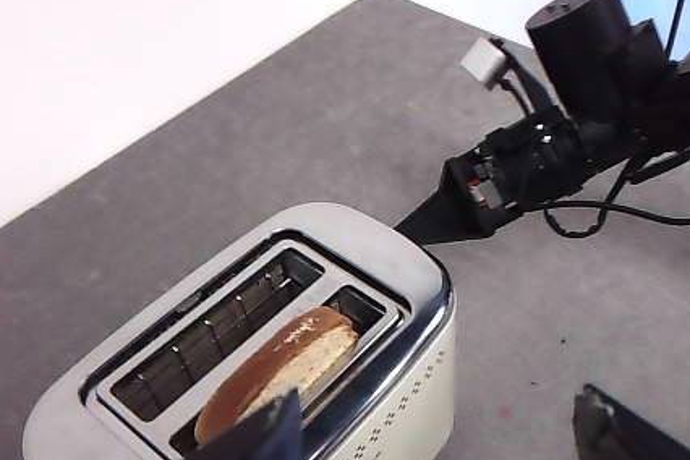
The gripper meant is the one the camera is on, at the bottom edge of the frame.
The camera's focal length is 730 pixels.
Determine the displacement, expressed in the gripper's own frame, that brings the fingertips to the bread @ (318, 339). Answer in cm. Left by 6.5 centimetres; down by 10.1 centimetres; forward by 24.0 centimetres.
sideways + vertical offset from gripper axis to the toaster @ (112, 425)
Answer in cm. Left by 18.0 centimetres; down by 15.3 centimetres.
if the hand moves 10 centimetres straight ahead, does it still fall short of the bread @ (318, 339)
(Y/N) Y.
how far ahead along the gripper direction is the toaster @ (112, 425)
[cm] 24.2 centimetres.
